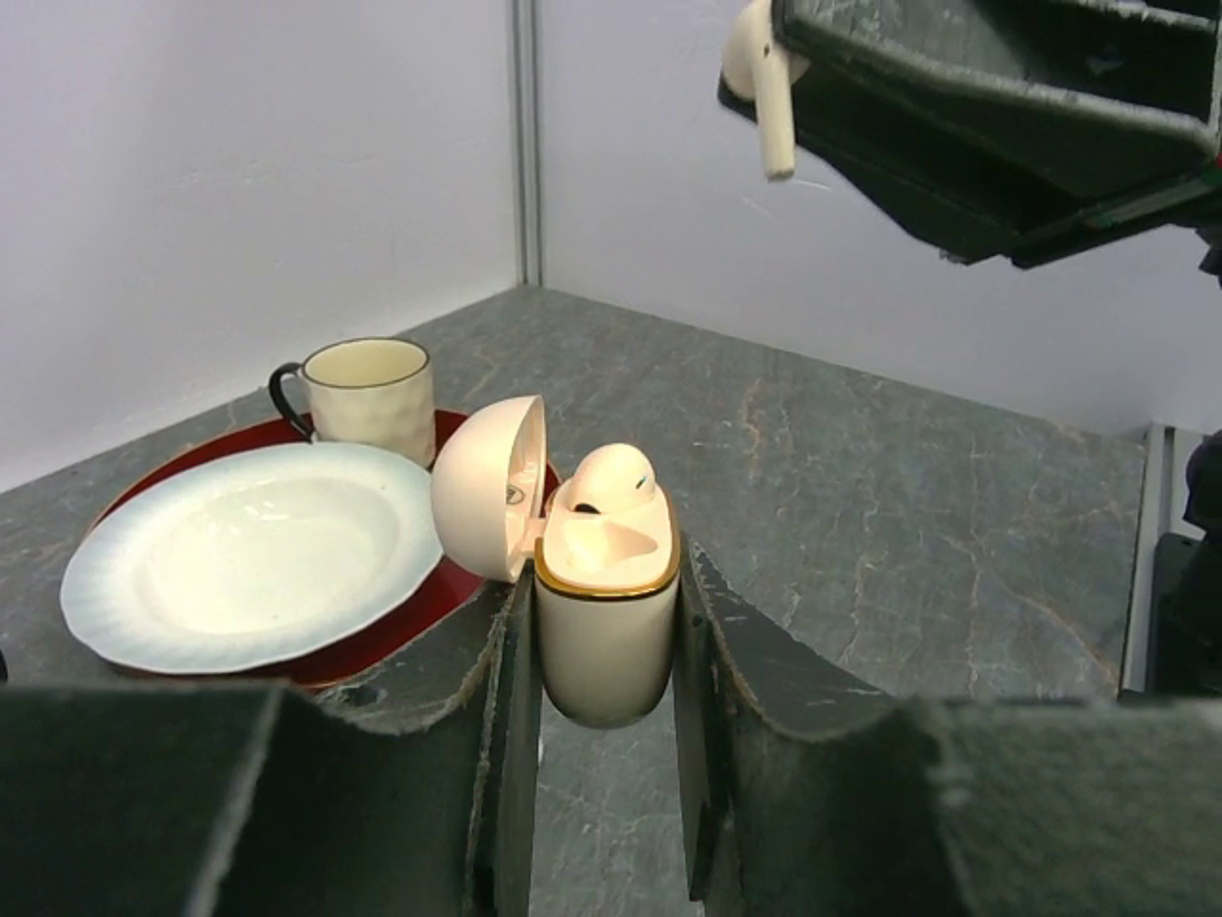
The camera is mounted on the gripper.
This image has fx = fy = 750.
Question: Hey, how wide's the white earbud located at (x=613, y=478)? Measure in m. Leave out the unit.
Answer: 0.014

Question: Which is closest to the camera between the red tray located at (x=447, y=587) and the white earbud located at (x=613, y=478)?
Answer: white earbud

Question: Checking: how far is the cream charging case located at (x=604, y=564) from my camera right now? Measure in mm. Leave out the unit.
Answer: 114

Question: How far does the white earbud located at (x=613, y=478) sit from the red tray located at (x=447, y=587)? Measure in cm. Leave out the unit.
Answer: 35.7

